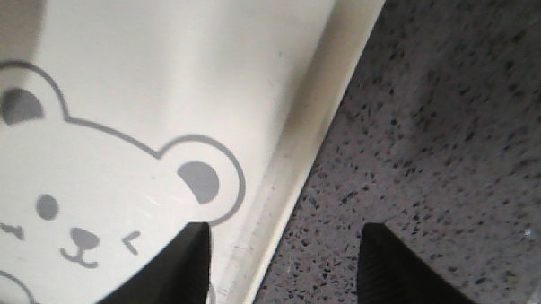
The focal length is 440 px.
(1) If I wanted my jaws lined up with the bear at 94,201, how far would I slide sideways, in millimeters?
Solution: left 70 millimeters
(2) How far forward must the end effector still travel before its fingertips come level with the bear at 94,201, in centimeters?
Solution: 4.5 centimeters
